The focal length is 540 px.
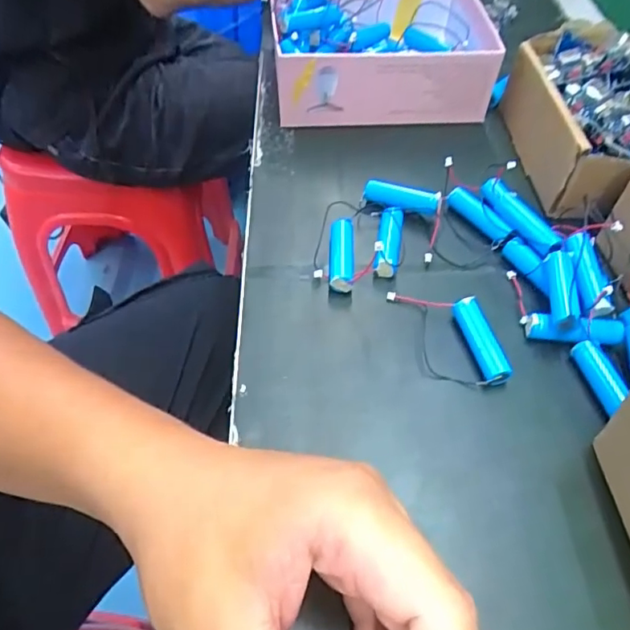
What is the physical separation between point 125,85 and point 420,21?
1.423 feet

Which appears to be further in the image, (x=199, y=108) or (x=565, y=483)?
(x=199, y=108)

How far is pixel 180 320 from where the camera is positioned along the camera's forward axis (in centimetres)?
52.0

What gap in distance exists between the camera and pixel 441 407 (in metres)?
0.28

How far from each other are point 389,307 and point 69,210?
2.469ft

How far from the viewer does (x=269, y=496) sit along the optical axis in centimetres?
17.4

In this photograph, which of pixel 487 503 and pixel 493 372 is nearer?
pixel 487 503

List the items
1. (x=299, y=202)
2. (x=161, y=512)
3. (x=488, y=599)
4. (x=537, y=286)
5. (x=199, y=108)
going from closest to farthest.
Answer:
1. (x=161, y=512)
2. (x=488, y=599)
3. (x=537, y=286)
4. (x=299, y=202)
5. (x=199, y=108)

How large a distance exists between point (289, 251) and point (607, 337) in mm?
189

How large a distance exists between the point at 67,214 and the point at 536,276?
814 millimetres

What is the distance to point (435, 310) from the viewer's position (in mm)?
319

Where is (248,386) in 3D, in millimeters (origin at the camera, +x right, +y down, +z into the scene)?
(-35, 37, 283)

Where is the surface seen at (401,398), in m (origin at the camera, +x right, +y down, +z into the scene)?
(0.046, 0.044, 0.289)

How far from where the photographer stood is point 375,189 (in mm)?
360

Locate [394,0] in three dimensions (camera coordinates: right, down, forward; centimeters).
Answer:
(6.9, -27.3, 47.0)

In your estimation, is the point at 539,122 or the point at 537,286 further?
the point at 539,122

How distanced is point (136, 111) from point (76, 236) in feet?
2.61

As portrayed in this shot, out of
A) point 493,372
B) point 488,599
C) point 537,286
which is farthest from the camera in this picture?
point 537,286

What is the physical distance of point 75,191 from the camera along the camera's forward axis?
34.41 inches

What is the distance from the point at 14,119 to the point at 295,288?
657mm

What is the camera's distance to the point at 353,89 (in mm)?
400

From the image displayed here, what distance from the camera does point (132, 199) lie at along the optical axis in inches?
34.54

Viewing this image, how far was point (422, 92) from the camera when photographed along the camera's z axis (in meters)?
0.41
